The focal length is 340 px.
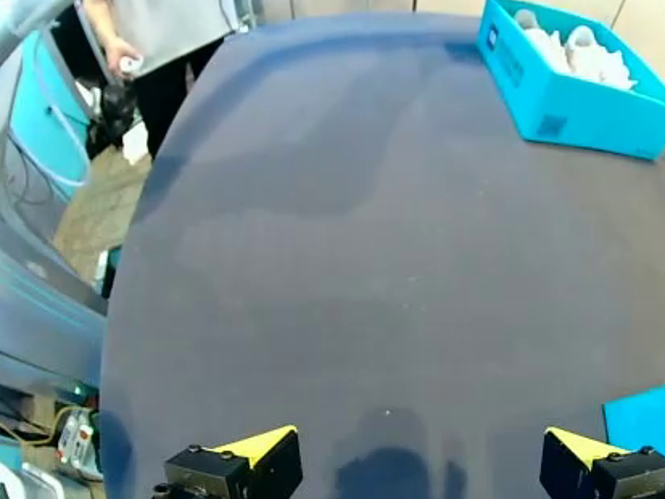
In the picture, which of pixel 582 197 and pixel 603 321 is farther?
pixel 582 197

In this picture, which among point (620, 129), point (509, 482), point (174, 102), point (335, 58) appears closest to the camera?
point (509, 482)

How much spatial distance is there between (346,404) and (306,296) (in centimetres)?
12.7

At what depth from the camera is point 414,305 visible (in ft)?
1.161

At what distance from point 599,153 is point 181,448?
75.6 centimetres

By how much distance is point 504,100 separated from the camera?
51.9cm

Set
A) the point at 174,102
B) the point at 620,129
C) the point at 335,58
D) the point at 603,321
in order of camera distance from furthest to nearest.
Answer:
the point at 174,102, the point at 335,58, the point at 620,129, the point at 603,321

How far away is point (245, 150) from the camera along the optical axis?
528 mm

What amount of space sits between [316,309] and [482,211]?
239 mm

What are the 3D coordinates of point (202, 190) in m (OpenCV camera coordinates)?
(-0.207, -0.096, 0.501)

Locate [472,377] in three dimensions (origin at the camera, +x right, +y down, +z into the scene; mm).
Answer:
(139, 129, 304)

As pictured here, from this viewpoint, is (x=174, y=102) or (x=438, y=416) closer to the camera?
(x=438, y=416)

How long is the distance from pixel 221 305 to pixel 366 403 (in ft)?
0.680

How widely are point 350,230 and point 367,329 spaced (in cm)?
12.6

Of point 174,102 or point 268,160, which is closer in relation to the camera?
point 268,160

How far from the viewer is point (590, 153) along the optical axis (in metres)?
0.438

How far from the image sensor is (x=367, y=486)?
0.881 ft

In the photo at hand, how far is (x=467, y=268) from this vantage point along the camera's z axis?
366mm

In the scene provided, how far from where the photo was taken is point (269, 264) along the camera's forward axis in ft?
1.346

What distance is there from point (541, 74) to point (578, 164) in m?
0.163

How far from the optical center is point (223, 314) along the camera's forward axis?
38.8 centimetres

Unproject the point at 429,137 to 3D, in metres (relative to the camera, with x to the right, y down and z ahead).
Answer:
(0.136, -0.173, 0.482)

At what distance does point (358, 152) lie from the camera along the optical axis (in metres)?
0.483
